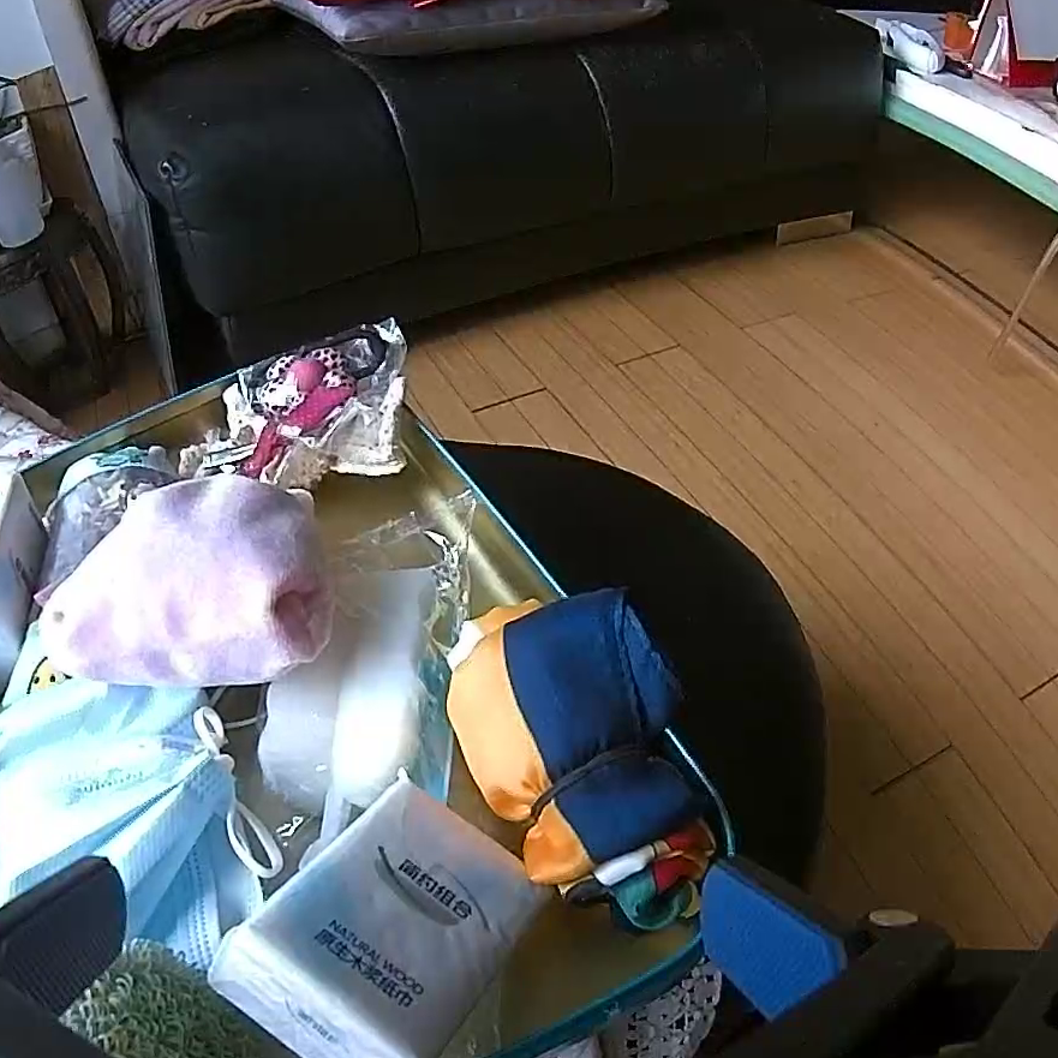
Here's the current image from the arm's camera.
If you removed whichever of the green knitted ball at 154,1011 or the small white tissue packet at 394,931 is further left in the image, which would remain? the small white tissue packet
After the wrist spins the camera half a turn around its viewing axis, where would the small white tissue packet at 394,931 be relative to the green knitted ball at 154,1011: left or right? left
